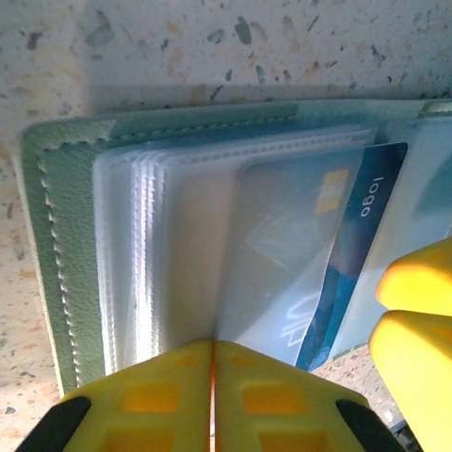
<question>Tell me how much farther the gripper must advance to line up with the blue credit card near (381,160).
1) 0.056 metres
2) 0.012 metres
3) 0.026 metres</question>
<answer>3</answer>
<question>What move in the plane normal to the approach direction makes the tool tip face the blue credit card near (381,160) head-on?
1) left by 0.044 metres, then up by 0.045 metres
2) right by 0.044 metres, then up by 0.045 metres
3) left by 0.044 metres, then down by 0.045 metres
4) right by 0.044 metres, then down by 0.045 metres</question>
<answer>2</answer>
